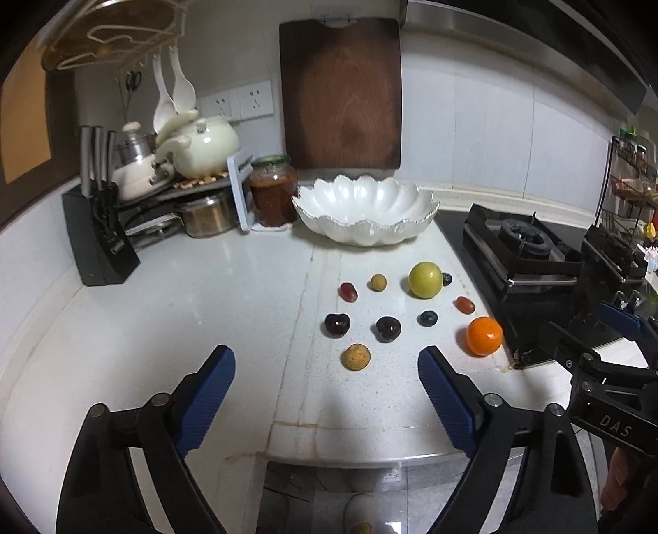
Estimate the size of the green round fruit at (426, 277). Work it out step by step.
Actual size ≈ 4.9 cm
Edges: (426, 261), (426, 299)
Size in the image = 299 - 261 = 38 px
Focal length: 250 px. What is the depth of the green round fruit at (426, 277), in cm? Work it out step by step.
Distance from the camera = focal length · actual size / size in the image = 250 · 4.9 / 38 = 32.2 cm
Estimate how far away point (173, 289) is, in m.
0.378
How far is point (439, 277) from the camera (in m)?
0.307
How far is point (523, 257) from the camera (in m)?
0.345
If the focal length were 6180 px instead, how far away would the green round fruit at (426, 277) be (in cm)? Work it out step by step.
Distance from the camera = focal length · actual size / size in the image = 6180 · 4.9 / 38 = 796.9 cm
